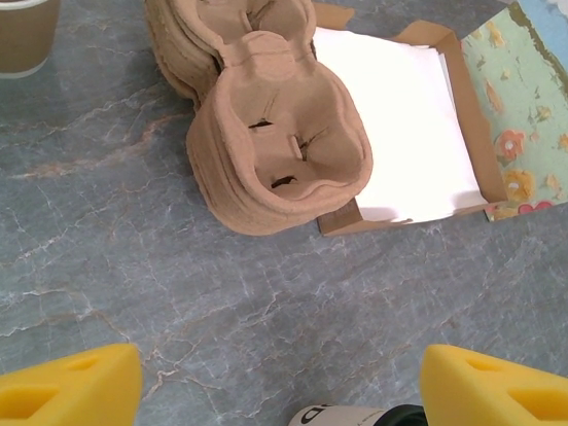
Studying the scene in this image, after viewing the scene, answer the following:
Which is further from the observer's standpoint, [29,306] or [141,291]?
[141,291]

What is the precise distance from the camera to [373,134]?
1.284ft

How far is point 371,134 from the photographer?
391 mm

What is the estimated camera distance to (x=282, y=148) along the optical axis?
296mm

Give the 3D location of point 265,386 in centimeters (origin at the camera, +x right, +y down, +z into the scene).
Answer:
(-1.4, 13.4, 31.2)

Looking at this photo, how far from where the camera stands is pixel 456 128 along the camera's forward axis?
18.18 inches

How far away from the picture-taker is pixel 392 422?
224mm

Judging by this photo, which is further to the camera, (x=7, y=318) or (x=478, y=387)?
(x=7, y=318)

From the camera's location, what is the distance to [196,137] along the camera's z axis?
0.874ft

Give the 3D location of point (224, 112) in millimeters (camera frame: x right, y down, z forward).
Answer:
(-34, -58, 235)

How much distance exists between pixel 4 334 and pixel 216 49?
21.9cm

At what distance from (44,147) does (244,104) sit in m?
0.15

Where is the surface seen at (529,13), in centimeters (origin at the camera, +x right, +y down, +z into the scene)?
(24.5, -19.9, 40.6)

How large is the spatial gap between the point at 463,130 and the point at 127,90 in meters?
0.36

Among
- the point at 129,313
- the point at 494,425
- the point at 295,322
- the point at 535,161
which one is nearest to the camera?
the point at 494,425

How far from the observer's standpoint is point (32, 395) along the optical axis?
0.07 meters

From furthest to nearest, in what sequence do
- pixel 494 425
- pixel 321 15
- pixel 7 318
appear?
pixel 321 15 → pixel 7 318 → pixel 494 425

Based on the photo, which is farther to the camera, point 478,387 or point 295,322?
point 295,322

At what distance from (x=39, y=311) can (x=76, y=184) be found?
89mm

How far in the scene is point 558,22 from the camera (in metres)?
0.39

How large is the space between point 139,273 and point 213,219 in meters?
0.07

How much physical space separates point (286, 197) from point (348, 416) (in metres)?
0.15

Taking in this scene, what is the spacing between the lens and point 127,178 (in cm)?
30.2
